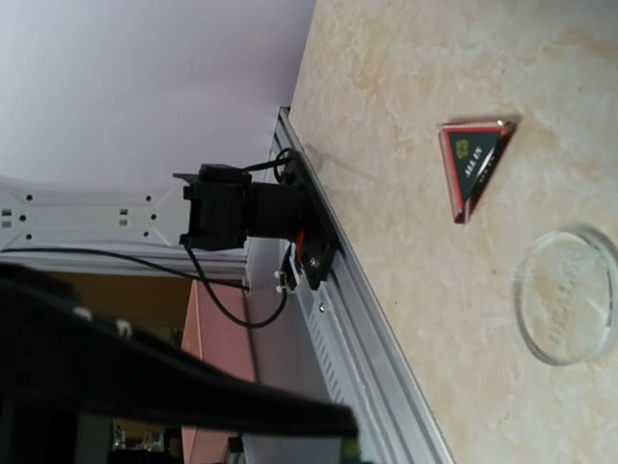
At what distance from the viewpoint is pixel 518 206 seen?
0.811 feet

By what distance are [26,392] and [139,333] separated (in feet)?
0.164

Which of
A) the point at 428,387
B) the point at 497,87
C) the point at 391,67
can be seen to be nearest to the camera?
the point at 497,87

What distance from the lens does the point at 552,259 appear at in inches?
8.60

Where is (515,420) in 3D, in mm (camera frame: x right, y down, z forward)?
(109, 97, 235)

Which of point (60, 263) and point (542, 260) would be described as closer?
point (542, 260)

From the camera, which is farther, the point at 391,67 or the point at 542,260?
the point at 391,67

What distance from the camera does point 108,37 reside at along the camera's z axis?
58.6 cm

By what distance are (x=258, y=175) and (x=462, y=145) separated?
0.482 m

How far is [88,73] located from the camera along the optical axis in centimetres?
60.9

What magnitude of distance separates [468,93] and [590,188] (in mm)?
116

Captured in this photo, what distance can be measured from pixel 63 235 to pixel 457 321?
1.082 ft

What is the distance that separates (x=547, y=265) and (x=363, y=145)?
242mm

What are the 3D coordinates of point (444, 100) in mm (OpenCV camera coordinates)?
(94, -88, 317)

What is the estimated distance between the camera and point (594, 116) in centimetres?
20.0

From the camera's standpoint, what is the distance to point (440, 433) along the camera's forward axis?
0.969 feet

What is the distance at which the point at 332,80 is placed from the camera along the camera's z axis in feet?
1.706

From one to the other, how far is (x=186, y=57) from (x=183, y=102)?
0.067 m

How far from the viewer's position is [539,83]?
9.20 inches

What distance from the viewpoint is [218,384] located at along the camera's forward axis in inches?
3.75

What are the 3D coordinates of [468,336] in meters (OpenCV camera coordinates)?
(0.097, 0.062, 0.279)

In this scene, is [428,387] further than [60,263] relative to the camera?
No

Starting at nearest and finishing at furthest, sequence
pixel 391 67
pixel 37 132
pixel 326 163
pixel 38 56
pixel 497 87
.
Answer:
1. pixel 497 87
2. pixel 391 67
3. pixel 326 163
4. pixel 38 56
5. pixel 37 132
